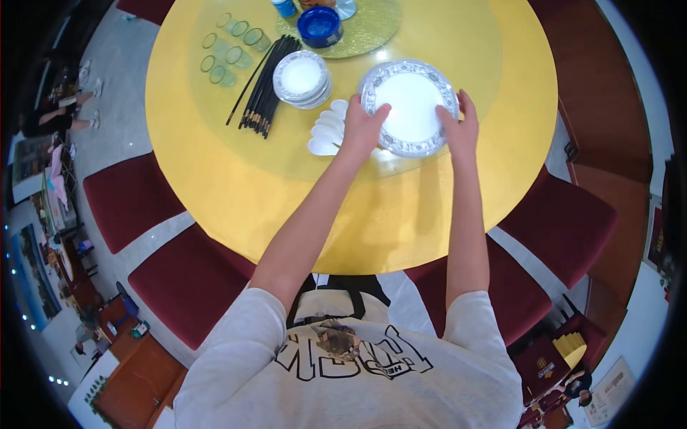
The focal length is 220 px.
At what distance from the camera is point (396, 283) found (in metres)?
1.545

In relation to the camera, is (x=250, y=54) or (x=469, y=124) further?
(x=250, y=54)

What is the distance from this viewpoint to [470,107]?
330 millimetres

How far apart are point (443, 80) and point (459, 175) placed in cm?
17.7

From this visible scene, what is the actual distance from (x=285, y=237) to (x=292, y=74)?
338 millimetres

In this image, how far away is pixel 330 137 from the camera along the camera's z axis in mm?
489

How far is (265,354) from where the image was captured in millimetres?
198

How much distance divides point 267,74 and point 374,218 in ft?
1.566

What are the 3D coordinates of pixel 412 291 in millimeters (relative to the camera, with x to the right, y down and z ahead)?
(527, 636, 1601)

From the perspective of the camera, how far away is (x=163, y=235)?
1641 mm

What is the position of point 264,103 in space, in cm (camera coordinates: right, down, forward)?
(-20.3, -27.3, 48.4)

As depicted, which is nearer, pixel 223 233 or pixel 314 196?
pixel 314 196

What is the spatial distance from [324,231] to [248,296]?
0.495 feet

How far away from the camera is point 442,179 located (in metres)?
0.542

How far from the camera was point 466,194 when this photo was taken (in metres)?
0.342

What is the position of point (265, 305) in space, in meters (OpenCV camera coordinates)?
(-0.102, 0.123, 0.253)

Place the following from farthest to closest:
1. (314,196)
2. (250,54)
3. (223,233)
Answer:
(223,233) → (250,54) → (314,196)

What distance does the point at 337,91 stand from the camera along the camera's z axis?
583 mm

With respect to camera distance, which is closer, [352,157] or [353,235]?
[352,157]

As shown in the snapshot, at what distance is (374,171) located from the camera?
55.5cm

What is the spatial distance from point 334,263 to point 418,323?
1.335 meters

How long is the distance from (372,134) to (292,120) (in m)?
0.270

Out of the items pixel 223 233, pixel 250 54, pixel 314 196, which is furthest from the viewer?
pixel 223 233
